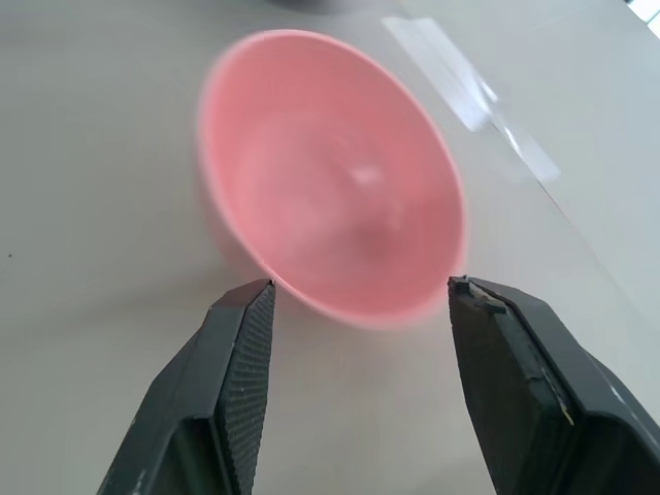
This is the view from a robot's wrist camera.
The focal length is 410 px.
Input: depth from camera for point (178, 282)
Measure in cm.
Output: I'd say 18.2 centimetres.
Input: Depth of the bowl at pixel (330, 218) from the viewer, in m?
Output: Approximately 0.220 metres.
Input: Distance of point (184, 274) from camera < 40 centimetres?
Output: yes
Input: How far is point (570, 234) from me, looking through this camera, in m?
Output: It's about 0.314 metres away.
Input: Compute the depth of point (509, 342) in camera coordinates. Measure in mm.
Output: Point (509, 342) sits about 68 millimetres away.
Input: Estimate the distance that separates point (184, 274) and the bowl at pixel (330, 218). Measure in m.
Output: About 0.081 metres, straight-line.
